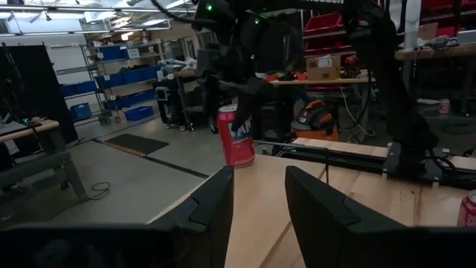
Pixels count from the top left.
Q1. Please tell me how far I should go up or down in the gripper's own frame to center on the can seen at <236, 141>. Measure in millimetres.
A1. 116 mm down

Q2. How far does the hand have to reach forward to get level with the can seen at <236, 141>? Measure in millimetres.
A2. Around 346 mm

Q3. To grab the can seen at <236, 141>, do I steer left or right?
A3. Left

